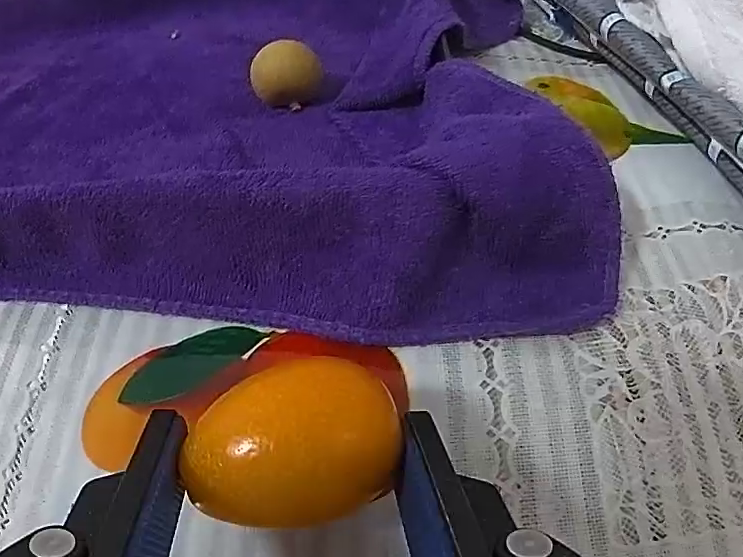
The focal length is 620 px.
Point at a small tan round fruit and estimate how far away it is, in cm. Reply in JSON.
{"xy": [287, 72], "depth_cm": 22.4}
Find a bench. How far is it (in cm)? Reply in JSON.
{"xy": [679, 439], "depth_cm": 12.6}
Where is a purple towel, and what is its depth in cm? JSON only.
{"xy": [178, 181], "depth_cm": 15.8}
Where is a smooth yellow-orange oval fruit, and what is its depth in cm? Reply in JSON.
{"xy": [290, 439], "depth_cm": 10.0}
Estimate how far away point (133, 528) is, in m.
0.078
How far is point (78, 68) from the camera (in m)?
0.288
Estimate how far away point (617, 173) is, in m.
0.197
